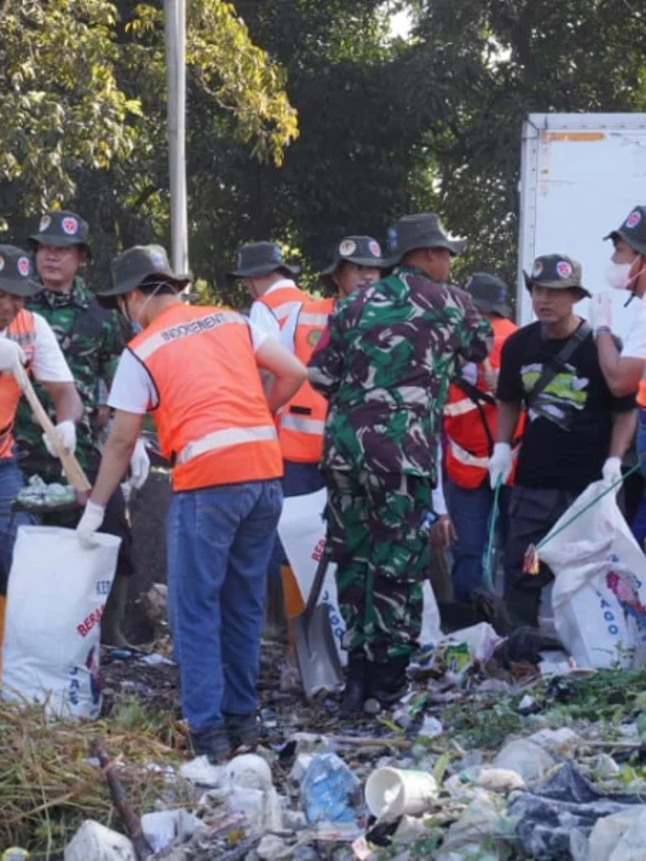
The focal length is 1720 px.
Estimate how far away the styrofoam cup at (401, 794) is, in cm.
427.7
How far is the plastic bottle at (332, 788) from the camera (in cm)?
464.8
